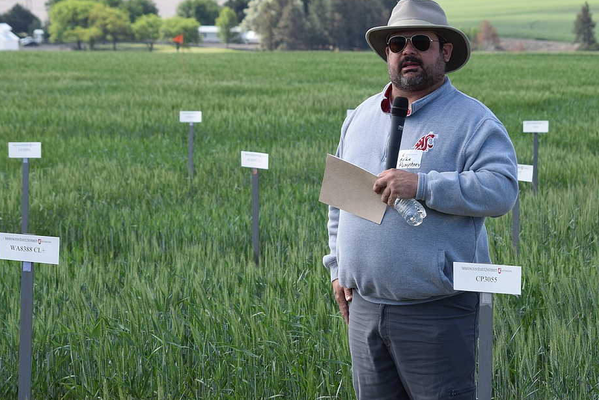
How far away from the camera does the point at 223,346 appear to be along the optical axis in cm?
319

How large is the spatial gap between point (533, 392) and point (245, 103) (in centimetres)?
1437

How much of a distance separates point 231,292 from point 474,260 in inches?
82.7

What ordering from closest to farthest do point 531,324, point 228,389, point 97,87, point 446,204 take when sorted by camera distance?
point 446,204 → point 228,389 → point 531,324 → point 97,87

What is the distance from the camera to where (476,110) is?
90.7 inches

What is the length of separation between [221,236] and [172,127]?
7.63 metres

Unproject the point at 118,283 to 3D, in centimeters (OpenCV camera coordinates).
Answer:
(-103, 47, 432)

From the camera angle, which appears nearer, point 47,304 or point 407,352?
point 407,352

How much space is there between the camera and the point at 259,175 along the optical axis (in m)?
8.49

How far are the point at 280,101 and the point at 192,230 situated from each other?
1178cm

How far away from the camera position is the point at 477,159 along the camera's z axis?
2.25 m

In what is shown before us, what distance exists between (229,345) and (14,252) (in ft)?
3.03

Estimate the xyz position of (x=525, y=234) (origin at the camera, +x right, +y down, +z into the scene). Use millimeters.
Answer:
(1619, 245, 5420)

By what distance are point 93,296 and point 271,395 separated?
128cm

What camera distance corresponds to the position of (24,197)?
4748 mm

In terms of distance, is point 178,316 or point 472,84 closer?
point 178,316

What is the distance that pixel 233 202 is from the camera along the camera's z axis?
6850 millimetres

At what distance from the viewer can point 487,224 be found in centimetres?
586

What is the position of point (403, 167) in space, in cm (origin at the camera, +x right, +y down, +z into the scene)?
(31, -10, 227)

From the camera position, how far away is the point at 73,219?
5979 mm

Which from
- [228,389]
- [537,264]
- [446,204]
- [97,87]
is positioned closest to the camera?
[446,204]

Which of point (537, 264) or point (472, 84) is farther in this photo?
point (472, 84)

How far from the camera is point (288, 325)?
3.55 metres
